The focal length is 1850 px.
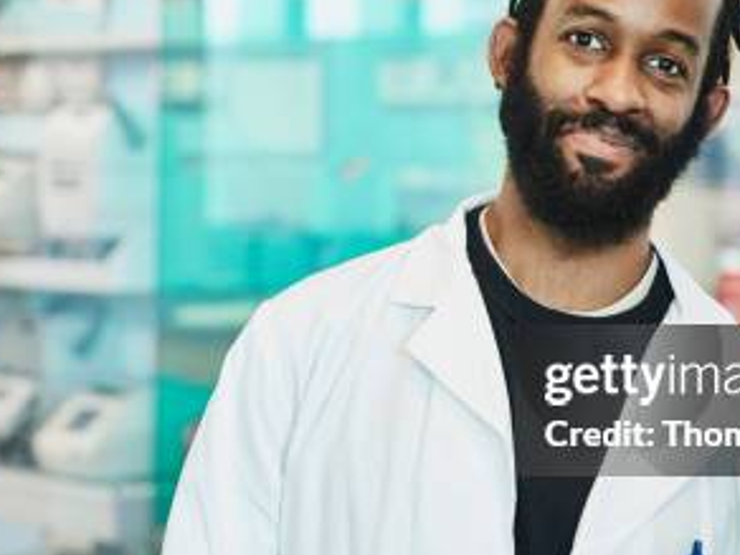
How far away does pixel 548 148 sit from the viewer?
190cm

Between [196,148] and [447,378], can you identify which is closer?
[447,378]

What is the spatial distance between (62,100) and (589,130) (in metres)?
4.08

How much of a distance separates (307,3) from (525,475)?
393cm

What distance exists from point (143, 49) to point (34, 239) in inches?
27.2

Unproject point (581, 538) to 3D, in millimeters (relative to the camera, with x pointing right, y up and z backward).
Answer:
(209, -258, -1834)

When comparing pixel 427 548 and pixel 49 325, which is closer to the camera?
pixel 427 548

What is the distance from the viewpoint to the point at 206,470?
1.90m

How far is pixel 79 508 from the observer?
557 centimetres

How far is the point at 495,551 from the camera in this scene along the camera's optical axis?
6.03 ft

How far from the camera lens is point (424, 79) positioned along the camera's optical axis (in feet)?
19.1

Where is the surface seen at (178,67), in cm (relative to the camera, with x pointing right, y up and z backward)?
(-58, 64, -559)

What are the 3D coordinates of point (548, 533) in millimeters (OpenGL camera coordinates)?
(180, -257, -1865)

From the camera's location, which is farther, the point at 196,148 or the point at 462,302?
the point at 196,148

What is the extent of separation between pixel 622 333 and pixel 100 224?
393 cm

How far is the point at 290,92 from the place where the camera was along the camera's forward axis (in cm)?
570

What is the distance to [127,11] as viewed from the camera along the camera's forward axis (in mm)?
5798

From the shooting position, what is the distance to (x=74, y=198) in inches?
225

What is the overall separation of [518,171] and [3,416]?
4026 millimetres

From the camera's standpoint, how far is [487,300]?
1928 millimetres

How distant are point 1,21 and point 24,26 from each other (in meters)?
0.07
